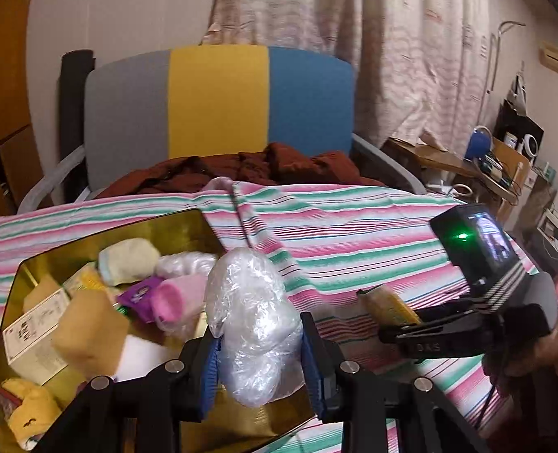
Along the viewing direction, how far away is point (202, 413)?
Estimated at 57 mm.
Ranking point (408, 376) and point (234, 214) by distance from the camera, which comes out farther?
Point (234, 214) is deeper.
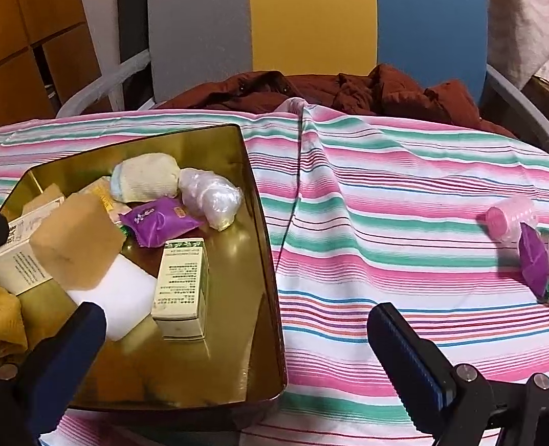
Along the viewing direction, how far away is point (362, 224)?
Estimated at 296 mm.
Ranking point (256, 277) and point (419, 402) by distance from the camera, which comes out farther?
Point (256, 277) is deeper.
